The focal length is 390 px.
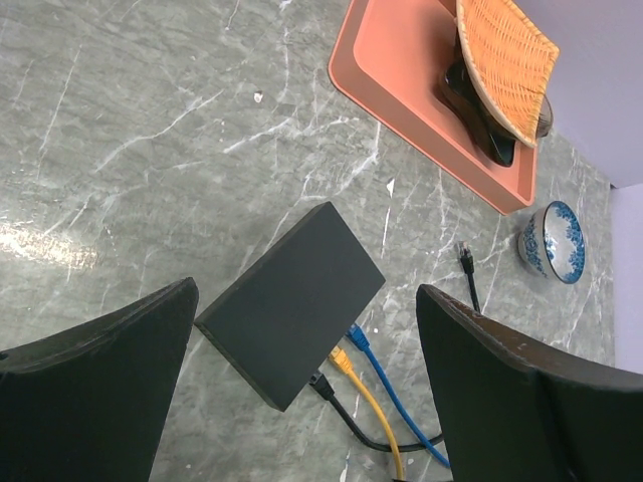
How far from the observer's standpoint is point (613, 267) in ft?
2.55

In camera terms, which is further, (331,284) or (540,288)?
(540,288)

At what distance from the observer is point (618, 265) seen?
2.642 ft

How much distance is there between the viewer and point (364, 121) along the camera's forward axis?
44.1 cm

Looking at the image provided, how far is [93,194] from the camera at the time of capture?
0.917 ft

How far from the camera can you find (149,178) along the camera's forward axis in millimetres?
302

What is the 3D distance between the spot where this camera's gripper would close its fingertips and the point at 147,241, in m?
0.19

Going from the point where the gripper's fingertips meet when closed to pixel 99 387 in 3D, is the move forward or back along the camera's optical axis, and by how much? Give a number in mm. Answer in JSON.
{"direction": "back", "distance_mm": 63}

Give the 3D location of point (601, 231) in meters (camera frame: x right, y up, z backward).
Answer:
(0.554, 0.024, -0.767)

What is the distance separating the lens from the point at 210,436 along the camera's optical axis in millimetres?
300

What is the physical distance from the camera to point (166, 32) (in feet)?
1.07

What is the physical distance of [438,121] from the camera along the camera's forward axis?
1.621 ft

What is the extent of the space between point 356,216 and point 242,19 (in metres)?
0.22

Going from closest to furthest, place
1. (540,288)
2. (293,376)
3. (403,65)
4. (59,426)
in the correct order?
(59,426), (293,376), (403,65), (540,288)

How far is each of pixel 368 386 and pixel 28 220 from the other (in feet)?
1.04

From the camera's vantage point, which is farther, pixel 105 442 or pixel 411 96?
pixel 411 96

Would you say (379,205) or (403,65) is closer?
(379,205)

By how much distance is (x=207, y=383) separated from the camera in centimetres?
30.5

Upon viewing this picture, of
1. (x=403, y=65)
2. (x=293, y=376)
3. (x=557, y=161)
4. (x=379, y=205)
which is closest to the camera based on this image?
(x=293, y=376)

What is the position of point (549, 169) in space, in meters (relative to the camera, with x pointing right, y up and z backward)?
(0.399, 0.130, -0.680)

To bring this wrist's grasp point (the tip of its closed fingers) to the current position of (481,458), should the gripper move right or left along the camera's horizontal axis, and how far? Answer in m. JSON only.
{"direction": "right", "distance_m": 0.043}

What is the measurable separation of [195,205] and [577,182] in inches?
28.56

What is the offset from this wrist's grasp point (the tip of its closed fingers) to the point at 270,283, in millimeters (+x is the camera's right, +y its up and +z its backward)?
(-34, -15, -170)

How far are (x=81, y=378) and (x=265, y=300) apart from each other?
23.6 centimetres

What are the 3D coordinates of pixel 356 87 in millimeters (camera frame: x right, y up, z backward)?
(39, 167, -419)

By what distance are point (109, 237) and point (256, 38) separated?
0.23 metres

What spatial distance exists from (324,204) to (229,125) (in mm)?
110
